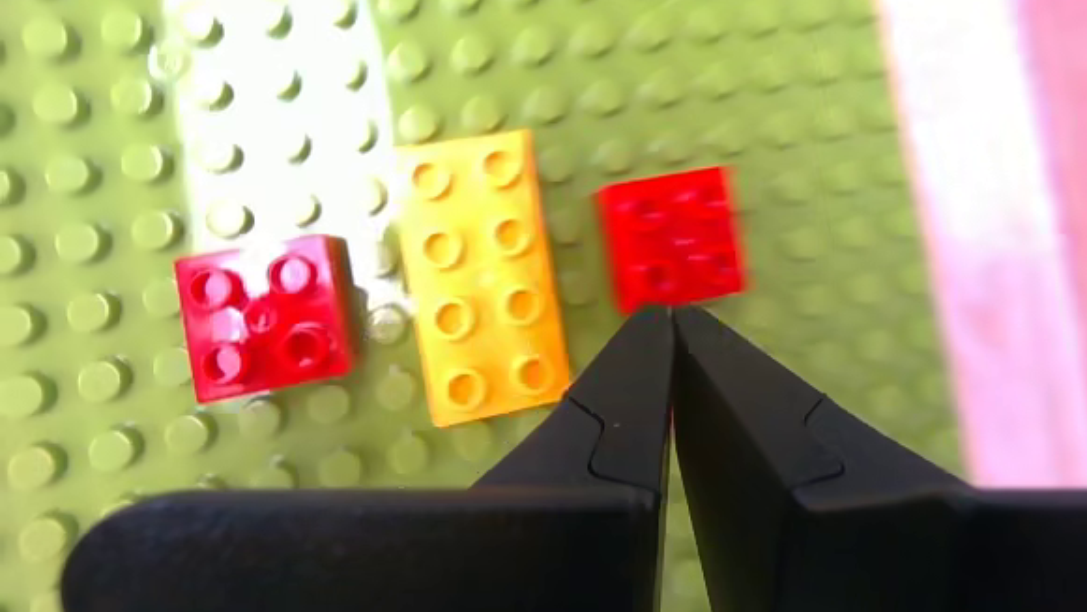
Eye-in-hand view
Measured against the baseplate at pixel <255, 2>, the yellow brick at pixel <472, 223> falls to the right in the image.
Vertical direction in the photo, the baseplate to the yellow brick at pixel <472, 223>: down.
